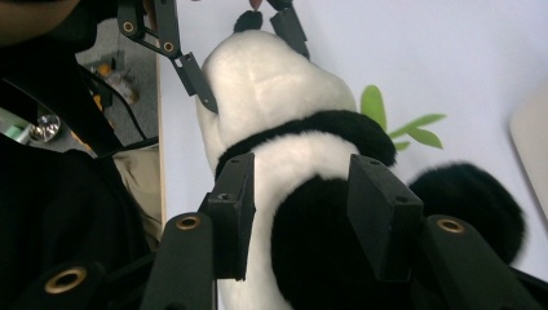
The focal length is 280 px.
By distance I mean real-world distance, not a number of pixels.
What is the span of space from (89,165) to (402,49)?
1.419 ft

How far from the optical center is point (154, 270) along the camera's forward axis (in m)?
0.053

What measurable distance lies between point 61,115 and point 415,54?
558mm

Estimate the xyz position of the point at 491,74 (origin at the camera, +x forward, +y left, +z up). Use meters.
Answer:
(0.295, -0.231, 0.086)

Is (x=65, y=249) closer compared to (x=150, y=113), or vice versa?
(x=65, y=249)

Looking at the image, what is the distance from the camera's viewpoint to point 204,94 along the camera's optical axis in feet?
0.570

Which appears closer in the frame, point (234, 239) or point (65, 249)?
point (234, 239)

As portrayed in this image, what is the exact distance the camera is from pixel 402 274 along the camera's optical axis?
7.3 centimetres

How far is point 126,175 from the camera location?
15.85 inches

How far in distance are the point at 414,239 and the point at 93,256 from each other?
1.181 ft

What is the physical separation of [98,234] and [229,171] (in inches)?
12.73

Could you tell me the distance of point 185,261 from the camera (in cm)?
5.6

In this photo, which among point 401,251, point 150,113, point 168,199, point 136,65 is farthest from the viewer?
point 136,65

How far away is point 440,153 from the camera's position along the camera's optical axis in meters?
0.264

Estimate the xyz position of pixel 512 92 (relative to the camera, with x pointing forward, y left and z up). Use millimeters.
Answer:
(283, -243, 64)

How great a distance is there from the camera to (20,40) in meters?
0.328

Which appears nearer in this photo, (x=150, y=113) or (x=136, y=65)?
(x=150, y=113)

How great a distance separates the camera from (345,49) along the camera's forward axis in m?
0.336

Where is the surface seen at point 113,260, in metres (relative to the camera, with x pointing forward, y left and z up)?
(0.327, 0.188, -0.123)

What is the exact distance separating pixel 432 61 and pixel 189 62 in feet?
0.903

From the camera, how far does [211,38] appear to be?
14.83 inches

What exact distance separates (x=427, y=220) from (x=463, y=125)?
0.256 meters

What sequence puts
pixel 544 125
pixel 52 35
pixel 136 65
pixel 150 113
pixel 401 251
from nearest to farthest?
pixel 401 251
pixel 544 125
pixel 52 35
pixel 150 113
pixel 136 65
